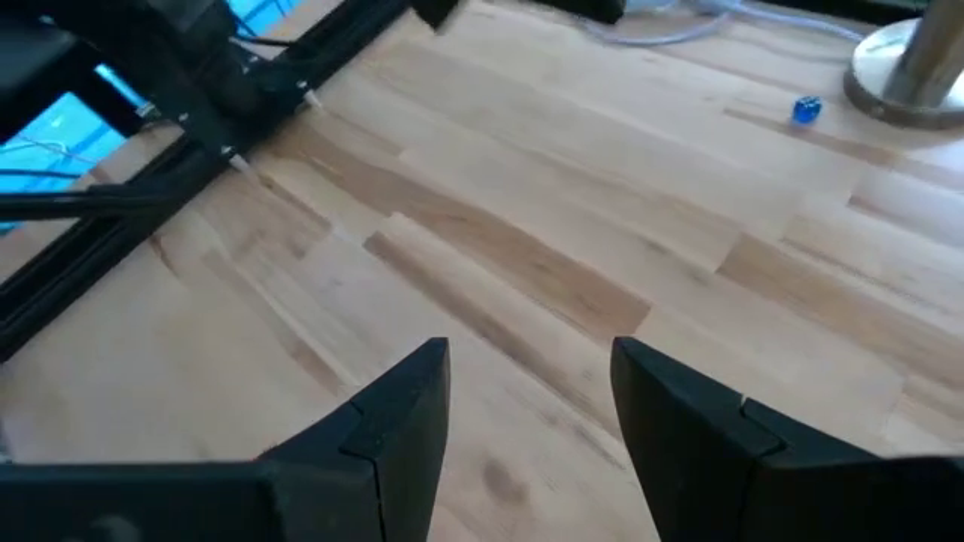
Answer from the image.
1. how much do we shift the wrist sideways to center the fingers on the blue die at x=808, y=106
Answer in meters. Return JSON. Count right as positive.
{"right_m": 0.228}
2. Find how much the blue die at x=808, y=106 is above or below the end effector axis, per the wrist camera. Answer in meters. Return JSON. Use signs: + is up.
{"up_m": 0.044}
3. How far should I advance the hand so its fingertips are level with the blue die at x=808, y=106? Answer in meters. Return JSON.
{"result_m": 0.293}
